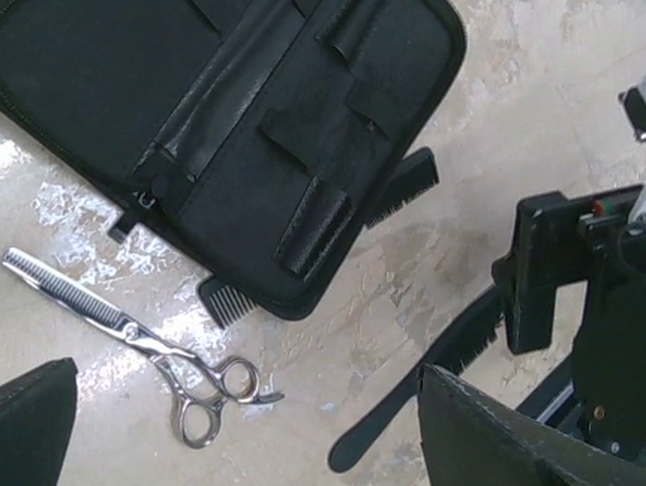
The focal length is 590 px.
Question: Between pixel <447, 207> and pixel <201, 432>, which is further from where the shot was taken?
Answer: pixel <447, 207>

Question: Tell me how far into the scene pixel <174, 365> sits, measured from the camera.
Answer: 0.300 metres

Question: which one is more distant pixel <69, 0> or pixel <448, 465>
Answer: pixel <69, 0>

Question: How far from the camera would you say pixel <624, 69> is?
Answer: 0.516 metres

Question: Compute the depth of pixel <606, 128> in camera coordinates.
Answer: 0.503 metres

